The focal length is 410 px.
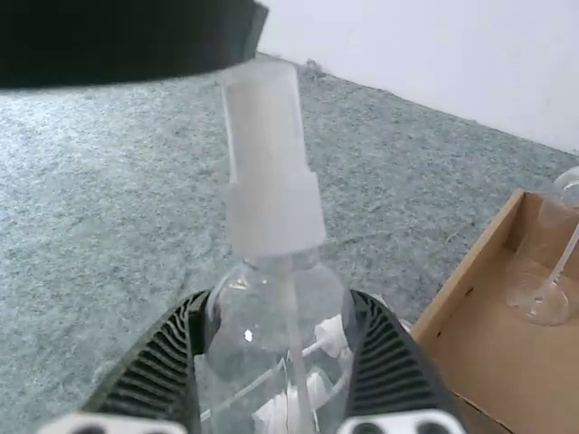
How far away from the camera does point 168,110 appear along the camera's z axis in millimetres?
526

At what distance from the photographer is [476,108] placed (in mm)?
544

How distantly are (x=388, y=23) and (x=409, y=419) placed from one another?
1.908 feet

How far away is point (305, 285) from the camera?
0.113 meters

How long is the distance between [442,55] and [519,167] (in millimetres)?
180

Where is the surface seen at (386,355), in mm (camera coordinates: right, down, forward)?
(21, 32, 95)

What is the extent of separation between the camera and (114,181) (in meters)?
0.429

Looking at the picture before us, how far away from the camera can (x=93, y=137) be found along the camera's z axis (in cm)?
48.7

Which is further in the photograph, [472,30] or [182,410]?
[472,30]

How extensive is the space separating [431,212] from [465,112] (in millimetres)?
205

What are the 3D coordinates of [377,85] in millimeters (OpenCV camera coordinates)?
(120, -200, 616)

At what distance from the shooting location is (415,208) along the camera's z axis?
433 millimetres

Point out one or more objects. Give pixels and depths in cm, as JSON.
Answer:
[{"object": "held bottle", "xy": [263, 339], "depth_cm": 11.3}]

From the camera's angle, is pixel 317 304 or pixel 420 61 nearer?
pixel 317 304

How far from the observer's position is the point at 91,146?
18.75 inches

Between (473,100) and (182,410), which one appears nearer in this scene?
(182,410)

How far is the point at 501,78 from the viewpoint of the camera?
0.507 meters

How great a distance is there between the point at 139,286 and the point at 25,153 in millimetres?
263
